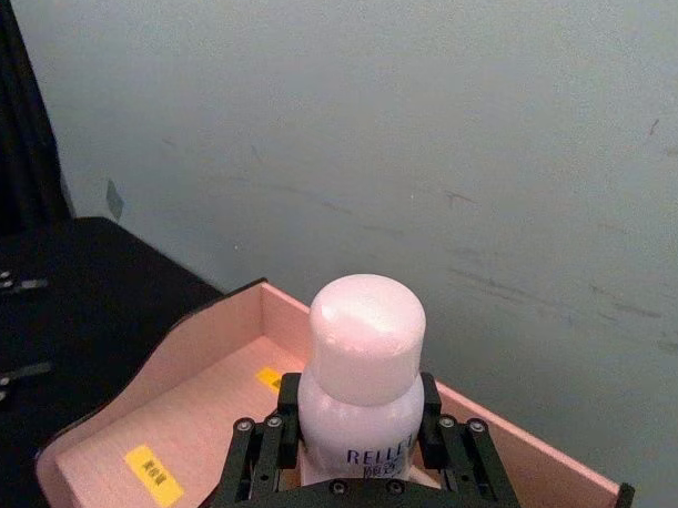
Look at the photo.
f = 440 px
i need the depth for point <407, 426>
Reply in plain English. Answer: Looking through the camera, point <407, 426> is about 5.1 in away.
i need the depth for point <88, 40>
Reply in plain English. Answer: Looking through the camera, point <88, 40> is about 23.8 in away.
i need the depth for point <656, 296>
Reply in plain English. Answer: Looking through the camera, point <656, 296> is about 10.1 in away.
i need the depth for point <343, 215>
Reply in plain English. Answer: Looking through the camera, point <343, 215> is about 15.8 in away.
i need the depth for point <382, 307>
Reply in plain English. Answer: Looking through the camera, point <382, 307> is about 4.7 in away.
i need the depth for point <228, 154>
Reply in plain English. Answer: Looking through the camera, point <228, 154> is about 19.1 in away.
